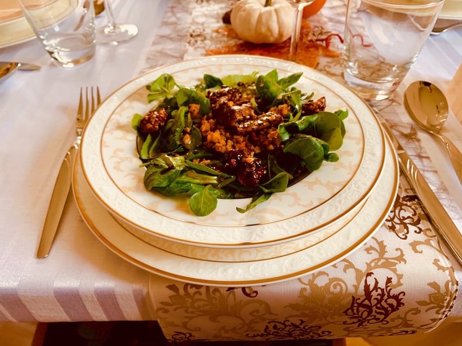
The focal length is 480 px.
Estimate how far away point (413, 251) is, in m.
0.39
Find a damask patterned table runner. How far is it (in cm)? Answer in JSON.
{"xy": [329, 293], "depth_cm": 37.0}
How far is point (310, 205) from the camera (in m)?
0.38
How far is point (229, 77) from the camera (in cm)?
52.5
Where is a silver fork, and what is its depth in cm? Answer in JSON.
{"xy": [67, 171], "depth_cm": 46.0}
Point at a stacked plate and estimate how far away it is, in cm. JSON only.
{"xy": [228, 230], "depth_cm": 36.0}
